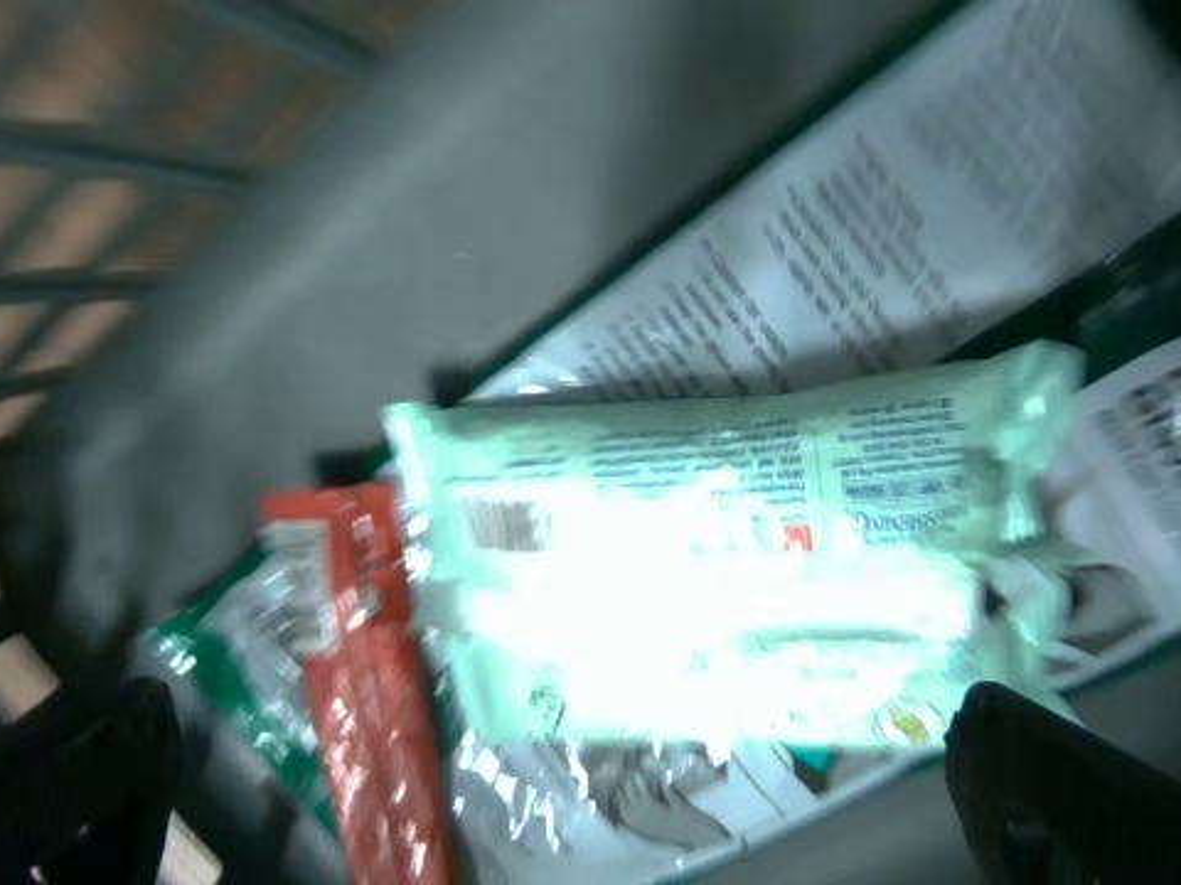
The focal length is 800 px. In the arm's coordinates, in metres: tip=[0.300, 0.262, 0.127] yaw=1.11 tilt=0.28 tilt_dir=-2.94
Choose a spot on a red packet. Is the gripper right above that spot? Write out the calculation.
Red packet: at (330, 529)
Spot straight below the gripper: (614, 523)
Gap right in the image ≈ -0.071 m
Gap up in the image ≈ -0.012 m
Image right, in the arm's axes = (cos(yaw), sin(yaw)) = (cos(1.11), sin(1.11)) = (0.445, 0.896)
Image up, in the arm's axes = (-sin(yaw), cos(yaw)) = (-0.896, 0.445)
Move = gap right × image right + gap up × image up = -0.071 × (0.445, 0.896) + (-0.012) × (-0.896, 0.445) = (-0.021, -0.069) m
New position = tip + move = (0.300, 0.262) + (-0.021, -0.069) = (0.279, 0.193) m
Length of the move = √((-0.021)² + (-0.069)²) = 0.072 m
Lined up (within 0.02 m)? 0.072 ≥ 0.02, so no
